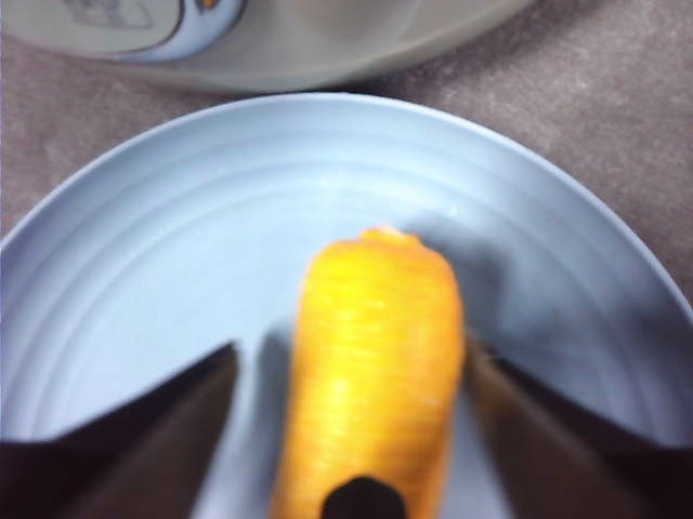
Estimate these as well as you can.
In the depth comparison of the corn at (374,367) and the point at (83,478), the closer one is the point at (83,478).
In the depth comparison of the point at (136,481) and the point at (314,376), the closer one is the point at (136,481).
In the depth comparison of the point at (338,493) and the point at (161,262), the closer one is the point at (338,493).
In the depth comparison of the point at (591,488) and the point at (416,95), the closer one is the point at (591,488).
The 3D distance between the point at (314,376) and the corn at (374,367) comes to 13 millimeters.
